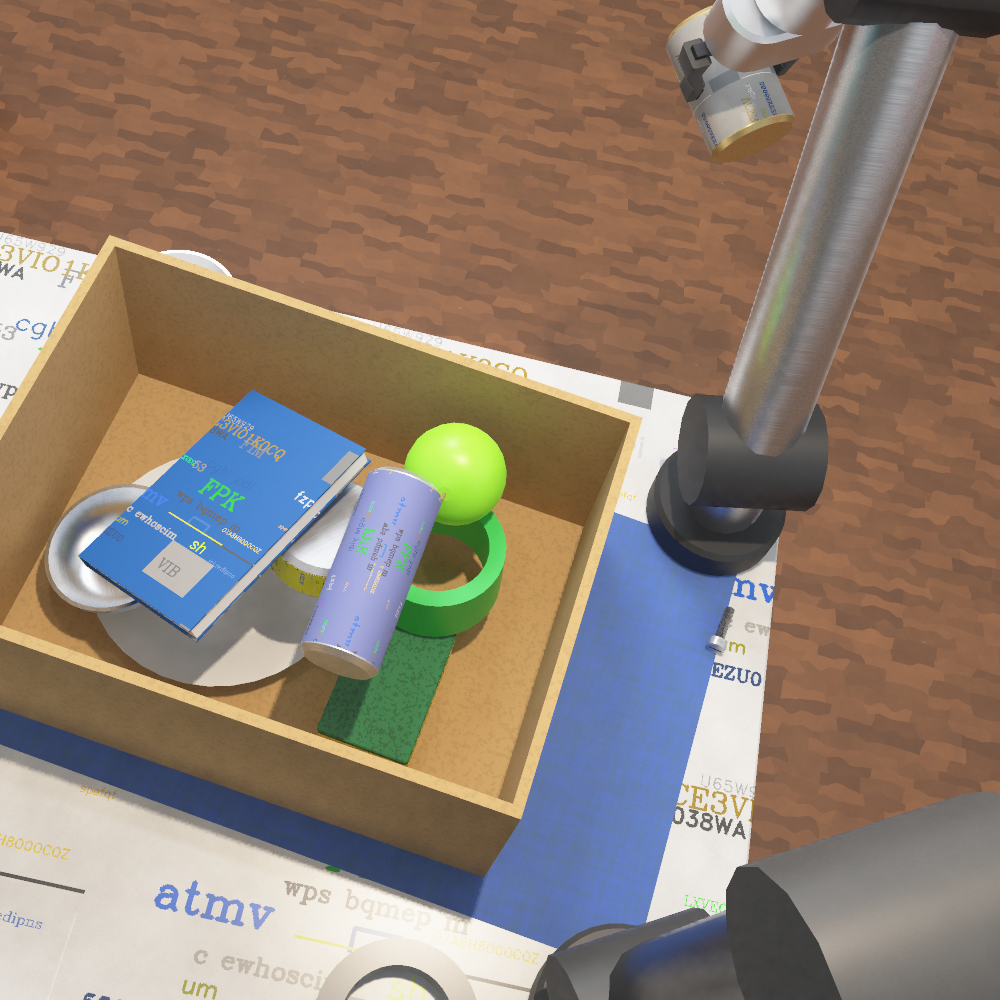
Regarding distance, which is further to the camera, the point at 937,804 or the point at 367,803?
the point at 367,803

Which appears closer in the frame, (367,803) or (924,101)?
(924,101)

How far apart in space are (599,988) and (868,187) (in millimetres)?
507

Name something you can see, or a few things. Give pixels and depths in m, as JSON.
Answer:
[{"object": "can", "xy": [371, 573], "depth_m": 0.835}, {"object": "sponge", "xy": [389, 699], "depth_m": 0.940}]

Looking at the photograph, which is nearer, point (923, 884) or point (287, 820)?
point (923, 884)

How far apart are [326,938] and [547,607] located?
0.30m

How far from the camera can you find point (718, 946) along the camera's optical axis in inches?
23.17

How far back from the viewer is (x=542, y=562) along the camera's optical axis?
41.33 inches

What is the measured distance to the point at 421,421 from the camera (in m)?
1.01

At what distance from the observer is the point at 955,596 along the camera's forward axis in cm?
198.9

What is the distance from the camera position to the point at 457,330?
82.01 inches

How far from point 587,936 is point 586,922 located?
3.9 cm

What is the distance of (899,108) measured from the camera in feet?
2.51

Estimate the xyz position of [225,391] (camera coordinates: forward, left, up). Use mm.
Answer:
(1058, 221, 87)

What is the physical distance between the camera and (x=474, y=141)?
2.27 m

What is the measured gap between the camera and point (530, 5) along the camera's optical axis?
2.44 meters

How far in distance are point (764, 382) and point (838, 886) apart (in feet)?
1.69

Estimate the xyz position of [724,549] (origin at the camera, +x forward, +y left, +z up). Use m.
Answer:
(1.042, -0.178, -0.039)
